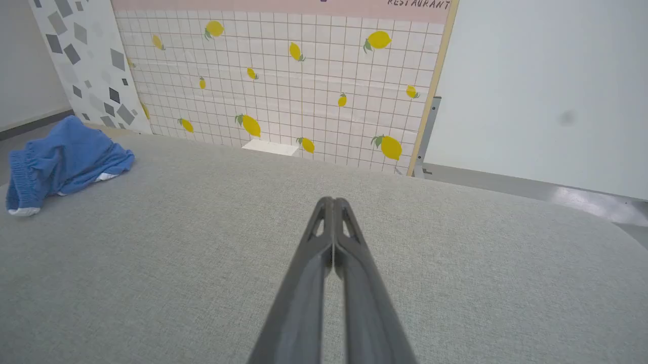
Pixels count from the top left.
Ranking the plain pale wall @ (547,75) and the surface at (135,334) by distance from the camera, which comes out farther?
The plain pale wall @ (547,75), I'd say.

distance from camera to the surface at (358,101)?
Roughly 87.9 cm from the viewpoint.

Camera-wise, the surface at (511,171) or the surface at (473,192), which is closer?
The surface at (473,192), by the look of it.

